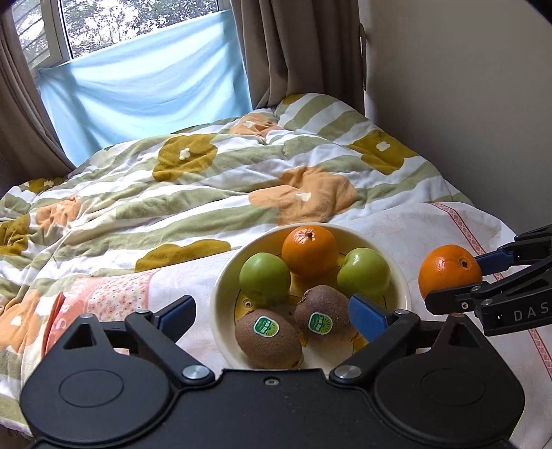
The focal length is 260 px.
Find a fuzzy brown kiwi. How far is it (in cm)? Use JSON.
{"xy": [325, 315], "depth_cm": 21.4}
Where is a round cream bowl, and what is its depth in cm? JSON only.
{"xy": [401, 293], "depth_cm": 23.2}
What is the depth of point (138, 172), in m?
0.86
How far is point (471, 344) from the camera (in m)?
0.07
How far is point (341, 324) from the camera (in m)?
0.21
